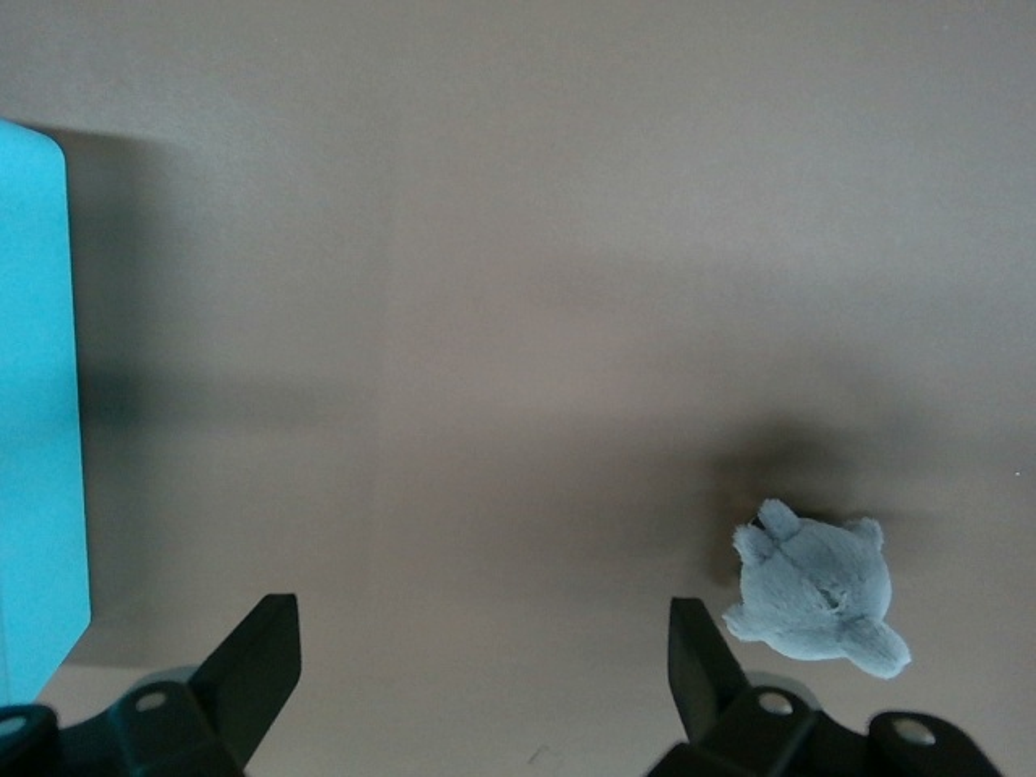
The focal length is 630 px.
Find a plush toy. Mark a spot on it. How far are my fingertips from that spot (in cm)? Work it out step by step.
Where the fingertips would meet: pixel (483, 632), depth: about 16.4 cm
Plush toy: pixel (818, 593), depth: about 38.1 cm
Ahead = object depth - fingertip depth = 38.1 - 16.4 = 21.7 cm
Right of the fingertips: about 19.1 cm
Down from the fingertips: about 5.9 cm
Distance = sqrt(ahead^2 + right^2 + down^2) = sqrt(21.7^2 + 19.1^2 + 5.9^2) = 29.5 cm
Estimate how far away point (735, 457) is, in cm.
42.0
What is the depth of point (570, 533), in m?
0.422
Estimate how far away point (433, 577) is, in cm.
41.9
